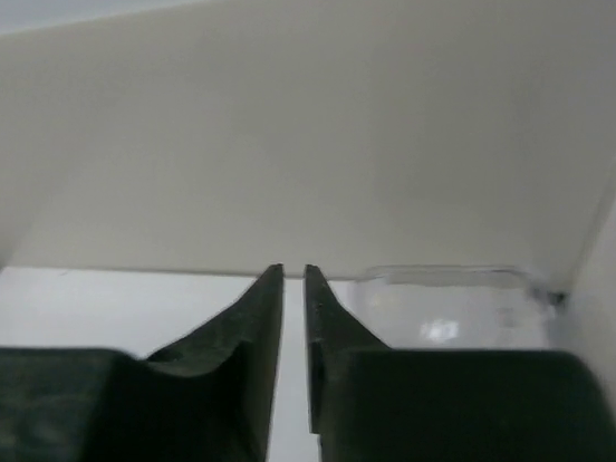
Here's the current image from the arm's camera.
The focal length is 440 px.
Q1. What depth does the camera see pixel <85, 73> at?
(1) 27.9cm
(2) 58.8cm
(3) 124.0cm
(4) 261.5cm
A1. (2) 58.8cm

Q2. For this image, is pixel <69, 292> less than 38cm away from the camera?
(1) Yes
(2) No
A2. (2) No

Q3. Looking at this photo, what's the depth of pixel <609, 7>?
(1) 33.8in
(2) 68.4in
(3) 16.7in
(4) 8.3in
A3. (3) 16.7in

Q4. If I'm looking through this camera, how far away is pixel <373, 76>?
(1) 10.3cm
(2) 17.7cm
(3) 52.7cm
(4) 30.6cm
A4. (3) 52.7cm

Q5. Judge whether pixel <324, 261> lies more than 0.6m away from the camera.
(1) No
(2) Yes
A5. (2) Yes

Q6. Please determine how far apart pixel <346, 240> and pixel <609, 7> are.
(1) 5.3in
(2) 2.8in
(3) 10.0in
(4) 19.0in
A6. (4) 19.0in

